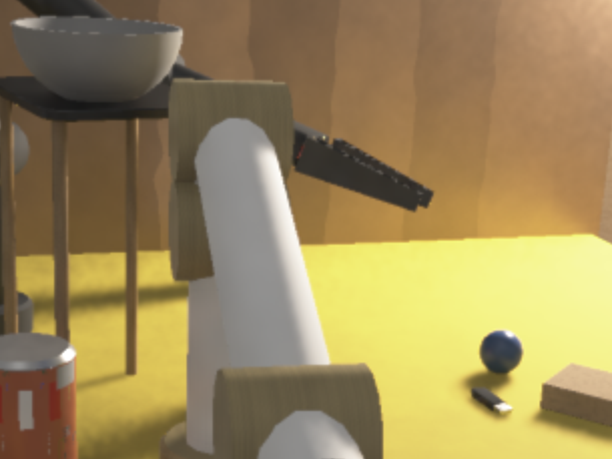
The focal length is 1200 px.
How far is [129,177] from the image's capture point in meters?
1.056

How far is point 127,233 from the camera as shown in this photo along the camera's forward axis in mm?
1069

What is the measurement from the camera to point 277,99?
82.3 centimetres

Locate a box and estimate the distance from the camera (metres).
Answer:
(596, 395), 1.037 metres

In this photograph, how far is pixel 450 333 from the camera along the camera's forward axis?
1254 millimetres

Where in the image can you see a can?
[29,423]

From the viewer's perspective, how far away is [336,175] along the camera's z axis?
1.058 meters

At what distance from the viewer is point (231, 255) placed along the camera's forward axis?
0.709 metres

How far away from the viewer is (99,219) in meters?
1.477

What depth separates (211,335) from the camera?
0.845m
